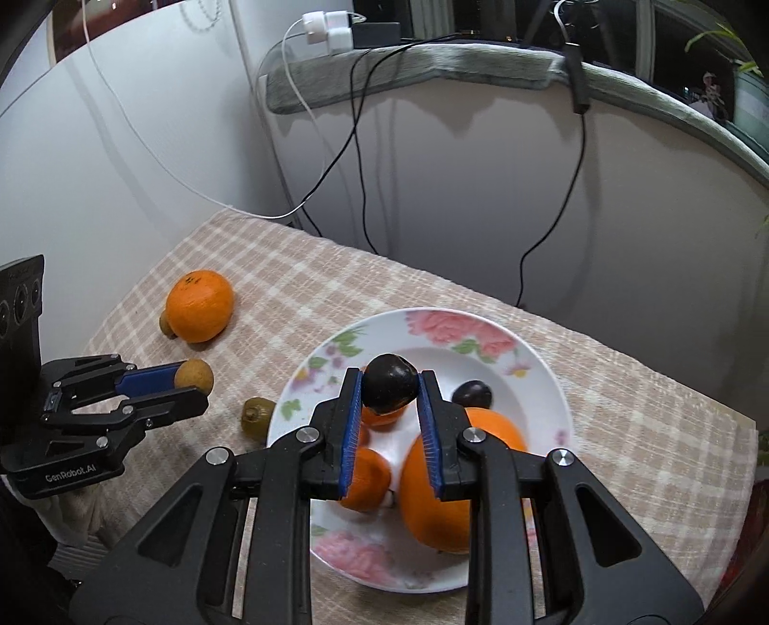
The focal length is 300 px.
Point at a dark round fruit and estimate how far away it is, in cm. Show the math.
Location: (390, 382)
Opposite edges: (362, 384), (418, 384)
Apparent size = 418 - 362 = 56 px
True size ~ 2.2 cm
Depth = focal length * true size / apparent size = 300 * 2.2 / 56 = 11.8 cm
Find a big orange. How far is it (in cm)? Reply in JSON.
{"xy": [198, 305], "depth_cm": 22.5}
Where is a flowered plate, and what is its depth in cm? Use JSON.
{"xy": [372, 550], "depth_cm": 11.7}
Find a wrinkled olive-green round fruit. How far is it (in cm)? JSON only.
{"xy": [193, 372], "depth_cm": 14.1}
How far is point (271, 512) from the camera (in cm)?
4.9
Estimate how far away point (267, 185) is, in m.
0.512
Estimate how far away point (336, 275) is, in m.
0.286
